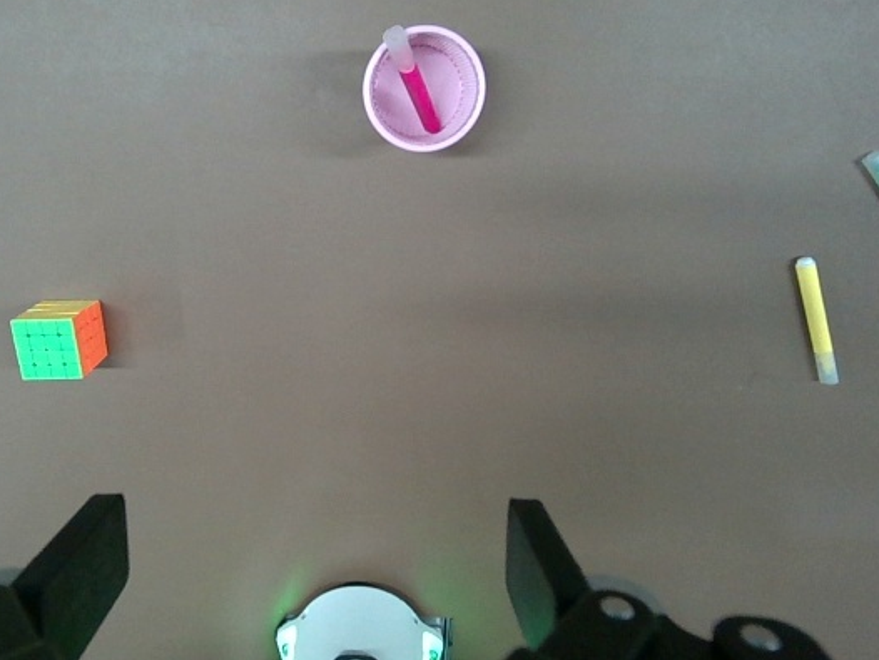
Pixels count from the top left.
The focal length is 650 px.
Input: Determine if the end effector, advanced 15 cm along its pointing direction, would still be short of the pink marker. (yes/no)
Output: yes
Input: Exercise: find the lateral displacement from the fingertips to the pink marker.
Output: It's 3.7 cm right.
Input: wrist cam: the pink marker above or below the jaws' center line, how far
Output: Moving 21.4 cm up aligns it.
